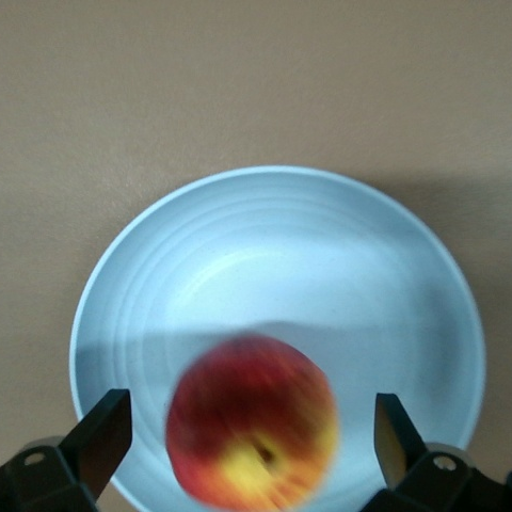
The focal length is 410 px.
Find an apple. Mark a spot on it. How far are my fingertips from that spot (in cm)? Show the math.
Where the fingertips would meet: pixel (253, 416), depth ≈ 16.4 cm
Apple: pixel (253, 421), depth ≈ 15.6 cm
Ahead = object depth - fingertip depth = 15.6 - 16.4 = -0.8 cm
Right of the fingertips ≈ 0.0 cm
Down from the fingertips ≈ -0.1 cm
Total distance = √(ahead² + right² + down²) = √((-0.8)² + 0.0² + (-0.1)²) = 0.8 cm
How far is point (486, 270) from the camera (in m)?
0.219
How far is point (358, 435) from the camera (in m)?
0.221
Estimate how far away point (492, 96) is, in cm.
20.6
